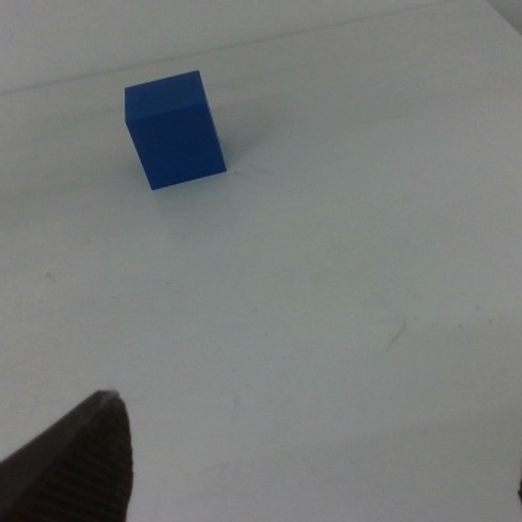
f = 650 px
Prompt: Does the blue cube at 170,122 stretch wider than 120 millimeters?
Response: No.

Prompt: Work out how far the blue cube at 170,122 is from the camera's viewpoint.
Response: About 40.8 centimeters.

